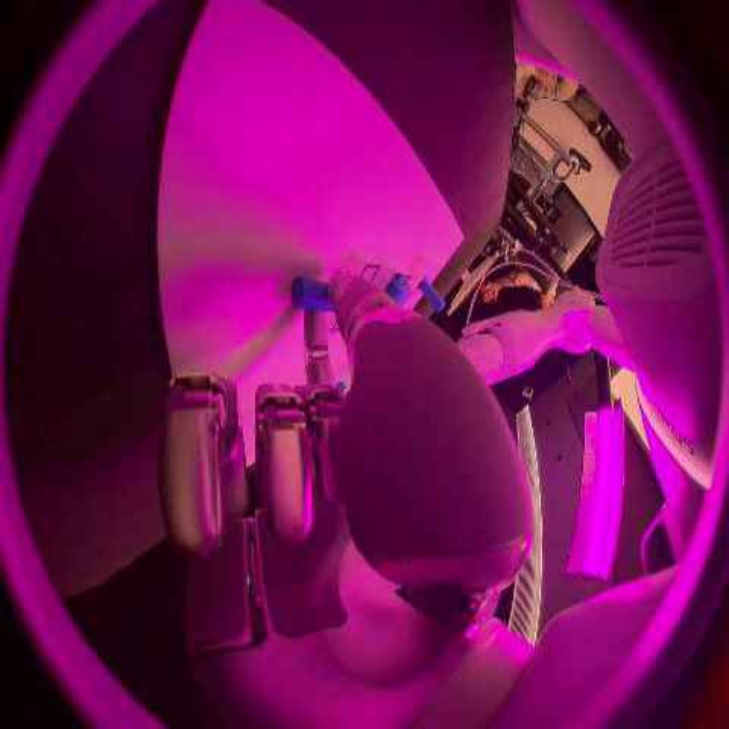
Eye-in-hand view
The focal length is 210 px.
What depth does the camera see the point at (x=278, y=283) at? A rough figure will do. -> 4 inches
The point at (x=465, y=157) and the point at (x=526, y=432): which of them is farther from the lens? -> The point at (x=526, y=432)
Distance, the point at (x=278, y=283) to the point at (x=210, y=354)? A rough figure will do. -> 2 inches
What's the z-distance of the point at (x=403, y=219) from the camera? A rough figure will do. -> 6 inches
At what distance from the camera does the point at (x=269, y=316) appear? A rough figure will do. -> 5 inches
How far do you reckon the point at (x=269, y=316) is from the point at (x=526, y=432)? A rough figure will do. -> 126 inches
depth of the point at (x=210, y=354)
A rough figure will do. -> 4 inches
